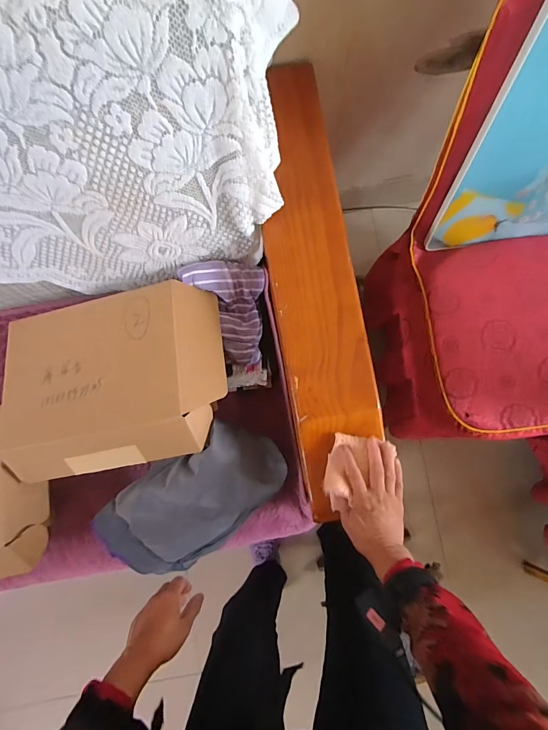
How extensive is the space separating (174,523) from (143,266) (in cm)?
48.4

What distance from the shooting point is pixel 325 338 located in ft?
1.96

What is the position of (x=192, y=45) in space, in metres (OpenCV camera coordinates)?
(-0.085, -0.334, 0.379)

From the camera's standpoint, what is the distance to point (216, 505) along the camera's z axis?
0.69 meters

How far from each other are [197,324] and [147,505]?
13.29 inches

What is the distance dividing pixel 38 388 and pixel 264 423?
436 mm

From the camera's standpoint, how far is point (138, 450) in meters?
0.64

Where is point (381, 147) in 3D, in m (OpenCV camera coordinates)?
(0.279, -0.566, 0.946)

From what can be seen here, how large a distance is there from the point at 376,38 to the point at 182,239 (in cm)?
49.8

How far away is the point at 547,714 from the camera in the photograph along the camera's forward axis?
28.6 centimetres

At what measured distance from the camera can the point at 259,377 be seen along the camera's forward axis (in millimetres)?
743

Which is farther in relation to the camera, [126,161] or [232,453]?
[232,453]

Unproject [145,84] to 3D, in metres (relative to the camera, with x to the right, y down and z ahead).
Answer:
(-0.142, -0.311, 0.403)

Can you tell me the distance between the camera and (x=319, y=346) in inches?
23.53

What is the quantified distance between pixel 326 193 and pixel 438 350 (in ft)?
1.25

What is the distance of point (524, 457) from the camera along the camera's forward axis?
1285 millimetres

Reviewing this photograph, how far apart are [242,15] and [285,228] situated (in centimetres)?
28.2

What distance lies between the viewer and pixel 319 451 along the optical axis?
58.5cm

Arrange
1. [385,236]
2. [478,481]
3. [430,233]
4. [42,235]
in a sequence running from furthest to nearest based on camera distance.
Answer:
[478,481]
[385,236]
[430,233]
[42,235]

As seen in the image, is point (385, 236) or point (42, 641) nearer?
point (385, 236)

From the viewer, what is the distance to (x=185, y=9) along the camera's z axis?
0.36 meters

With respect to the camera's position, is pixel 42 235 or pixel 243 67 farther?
pixel 42 235

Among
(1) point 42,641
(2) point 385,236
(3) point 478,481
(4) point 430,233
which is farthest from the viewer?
(1) point 42,641
